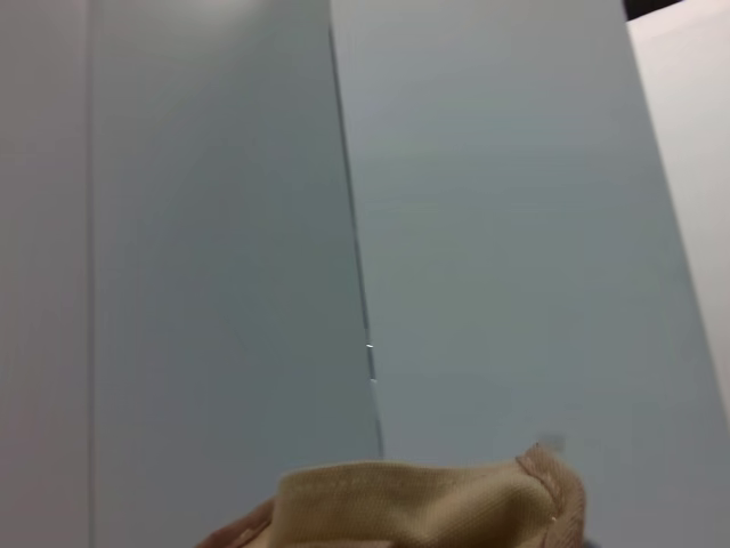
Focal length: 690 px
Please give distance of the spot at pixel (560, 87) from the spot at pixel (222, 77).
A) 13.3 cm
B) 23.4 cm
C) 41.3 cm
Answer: C) 41.3 cm
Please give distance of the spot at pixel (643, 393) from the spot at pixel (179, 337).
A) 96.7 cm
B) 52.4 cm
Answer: B) 52.4 cm
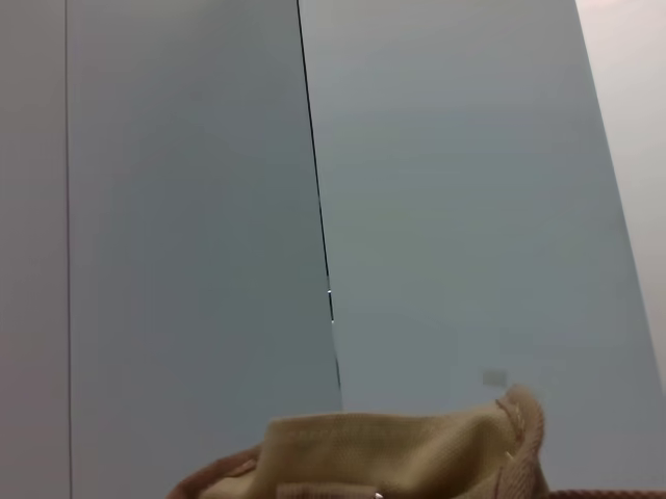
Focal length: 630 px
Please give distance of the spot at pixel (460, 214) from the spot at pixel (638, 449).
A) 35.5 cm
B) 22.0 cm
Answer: A) 35.5 cm
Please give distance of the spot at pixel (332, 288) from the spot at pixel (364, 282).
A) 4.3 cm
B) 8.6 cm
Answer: A) 4.3 cm
